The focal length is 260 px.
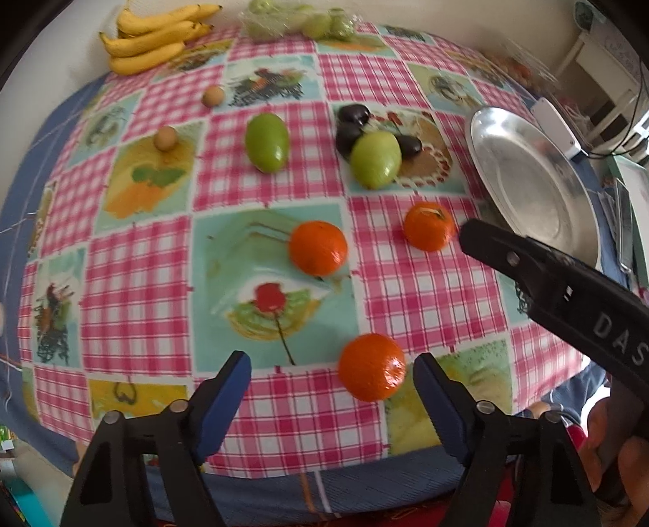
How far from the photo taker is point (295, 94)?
23.5cm

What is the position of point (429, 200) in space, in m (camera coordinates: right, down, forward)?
(0.090, -0.056, 0.203)

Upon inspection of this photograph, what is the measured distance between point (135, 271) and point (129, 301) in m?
0.03

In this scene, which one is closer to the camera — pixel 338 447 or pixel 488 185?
pixel 338 447

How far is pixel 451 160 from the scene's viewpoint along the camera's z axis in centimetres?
22.2

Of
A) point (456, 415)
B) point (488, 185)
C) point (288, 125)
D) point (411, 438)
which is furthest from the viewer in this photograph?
point (288, 125)

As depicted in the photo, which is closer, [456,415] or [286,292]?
[456,415]

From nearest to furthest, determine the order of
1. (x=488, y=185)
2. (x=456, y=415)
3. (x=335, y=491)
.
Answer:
(x=456, y=415) → (x=335, y=491) → (x=488, y=185)

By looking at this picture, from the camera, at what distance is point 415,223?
0.17 m

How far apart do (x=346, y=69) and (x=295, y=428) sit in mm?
377

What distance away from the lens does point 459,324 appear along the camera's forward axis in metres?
0.17

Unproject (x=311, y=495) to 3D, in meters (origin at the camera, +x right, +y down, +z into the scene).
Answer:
(-0.009, 0.146, 0.113)

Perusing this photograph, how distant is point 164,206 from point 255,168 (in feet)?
0.28

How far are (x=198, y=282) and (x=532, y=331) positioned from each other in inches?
11.10

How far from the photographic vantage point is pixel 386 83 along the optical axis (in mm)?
255

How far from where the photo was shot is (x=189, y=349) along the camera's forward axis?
0.15 m

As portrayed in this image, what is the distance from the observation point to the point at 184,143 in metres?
0.21

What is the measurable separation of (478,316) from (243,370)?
17.4cm

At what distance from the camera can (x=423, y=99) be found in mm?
251

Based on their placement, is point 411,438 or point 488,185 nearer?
point 411,438

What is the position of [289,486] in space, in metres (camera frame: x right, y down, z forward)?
(-0.025, 0.146, 0.120)

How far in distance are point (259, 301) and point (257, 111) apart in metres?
0.19

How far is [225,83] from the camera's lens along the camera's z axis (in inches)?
9.45
